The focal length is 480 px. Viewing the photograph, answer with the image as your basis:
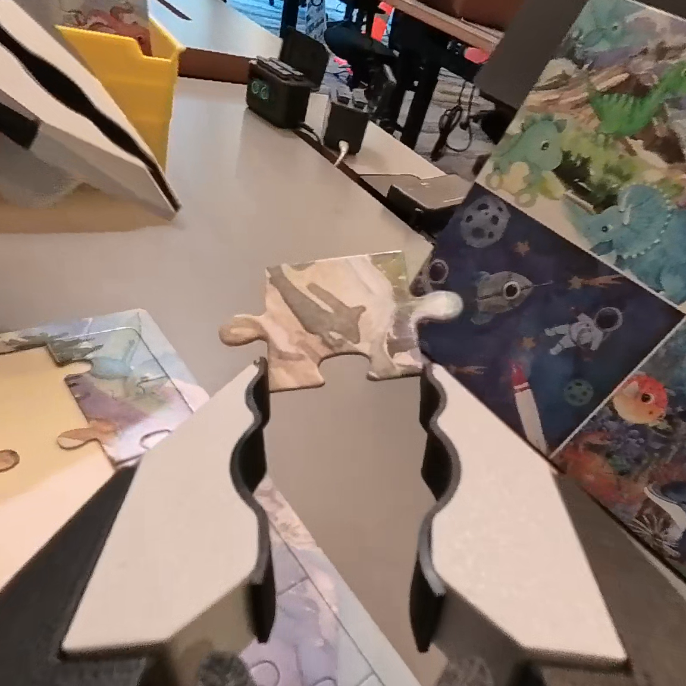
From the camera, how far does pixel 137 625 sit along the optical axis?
60 millimetres

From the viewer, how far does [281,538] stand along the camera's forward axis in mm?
207

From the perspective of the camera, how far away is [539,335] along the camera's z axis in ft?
0.99

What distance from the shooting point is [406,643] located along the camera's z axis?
0.601 ft

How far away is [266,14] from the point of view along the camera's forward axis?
189.96 inches

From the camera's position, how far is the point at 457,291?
334 mm

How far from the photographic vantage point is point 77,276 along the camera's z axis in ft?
1.03

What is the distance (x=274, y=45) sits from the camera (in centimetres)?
87.7

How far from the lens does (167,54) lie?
406 millimetres
